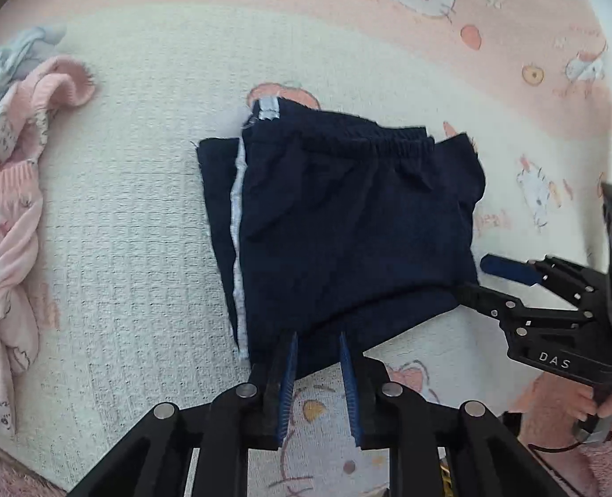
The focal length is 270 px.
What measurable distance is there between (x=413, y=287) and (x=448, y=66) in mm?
342

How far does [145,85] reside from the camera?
0.465 ft

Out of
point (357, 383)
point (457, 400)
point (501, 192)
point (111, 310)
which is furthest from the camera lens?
point (501, 192)

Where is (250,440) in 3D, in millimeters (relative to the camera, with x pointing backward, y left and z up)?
(-60, 16, -52)

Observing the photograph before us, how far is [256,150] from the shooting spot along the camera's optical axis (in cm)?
13.9

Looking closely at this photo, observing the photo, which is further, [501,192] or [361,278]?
[501,192]

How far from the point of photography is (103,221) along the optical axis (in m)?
0.121

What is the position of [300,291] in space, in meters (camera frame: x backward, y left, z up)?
(-0.137, 0.003, -0.022)

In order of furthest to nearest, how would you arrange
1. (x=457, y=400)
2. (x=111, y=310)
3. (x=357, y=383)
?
1. (x=457, y=400)
2. (x=111, y=310)
3. (x=357, y=383)

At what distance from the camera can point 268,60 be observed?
0.179 metres

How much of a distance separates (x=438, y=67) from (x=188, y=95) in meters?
0.314

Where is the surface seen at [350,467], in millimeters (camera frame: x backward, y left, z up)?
(-138, -29, -146)

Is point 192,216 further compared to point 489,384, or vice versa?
point 489,384

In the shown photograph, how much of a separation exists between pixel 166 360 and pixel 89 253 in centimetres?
7.2

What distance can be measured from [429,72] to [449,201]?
0.201 metres

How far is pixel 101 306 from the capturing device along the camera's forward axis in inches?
4.42

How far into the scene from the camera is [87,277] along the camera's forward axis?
11.2 centimetres

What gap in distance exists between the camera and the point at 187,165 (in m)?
0.143

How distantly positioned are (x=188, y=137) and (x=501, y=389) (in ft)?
1.148

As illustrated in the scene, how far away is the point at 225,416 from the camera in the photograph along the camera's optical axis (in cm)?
6.1

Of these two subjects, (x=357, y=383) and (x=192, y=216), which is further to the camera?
(x=192, y=216)

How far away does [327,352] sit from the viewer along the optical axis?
0.140 metres
